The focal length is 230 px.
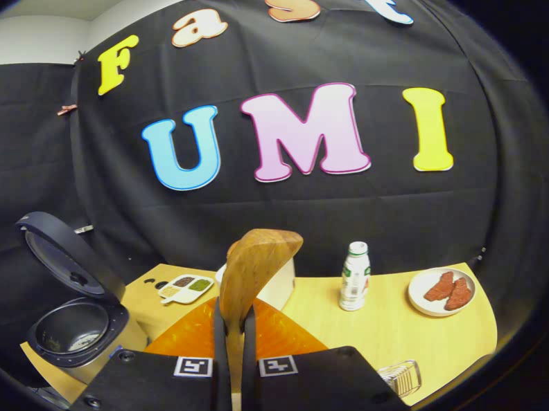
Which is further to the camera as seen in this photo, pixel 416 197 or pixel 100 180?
pixel 100 180

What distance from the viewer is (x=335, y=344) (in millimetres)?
370

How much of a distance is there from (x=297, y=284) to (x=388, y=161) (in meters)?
0.505

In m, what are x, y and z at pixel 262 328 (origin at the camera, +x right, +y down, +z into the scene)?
(-0.003, 0.072, 0.098)

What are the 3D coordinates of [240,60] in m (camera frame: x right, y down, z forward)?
(-0.087, -0.565, 0.603)

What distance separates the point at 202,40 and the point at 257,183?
0.685 m

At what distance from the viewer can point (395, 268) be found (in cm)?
68.7

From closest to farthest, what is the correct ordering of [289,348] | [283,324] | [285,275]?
[289,348], [283,324], [285,275]

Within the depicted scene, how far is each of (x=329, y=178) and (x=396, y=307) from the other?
1.516 feet

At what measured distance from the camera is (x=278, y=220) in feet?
2.408

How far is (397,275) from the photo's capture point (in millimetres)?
569

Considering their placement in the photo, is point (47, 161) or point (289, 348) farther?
point (47, 161)

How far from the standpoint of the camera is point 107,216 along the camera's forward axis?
2.499 ft

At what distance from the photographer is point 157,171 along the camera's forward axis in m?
0.757

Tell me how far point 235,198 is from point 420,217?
64.5 cm

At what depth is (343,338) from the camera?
15.21 inches

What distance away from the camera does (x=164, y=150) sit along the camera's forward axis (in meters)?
0.727

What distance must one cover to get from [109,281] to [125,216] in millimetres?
628

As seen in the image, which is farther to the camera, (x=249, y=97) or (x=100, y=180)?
(x=100, y=180)

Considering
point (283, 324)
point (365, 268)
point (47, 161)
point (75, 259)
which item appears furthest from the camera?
point (47, 161)

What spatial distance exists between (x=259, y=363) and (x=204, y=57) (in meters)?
0.914

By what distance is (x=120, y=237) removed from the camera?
794mm

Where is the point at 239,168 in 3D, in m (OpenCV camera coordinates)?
(-0.113, -0.138, 0.711)
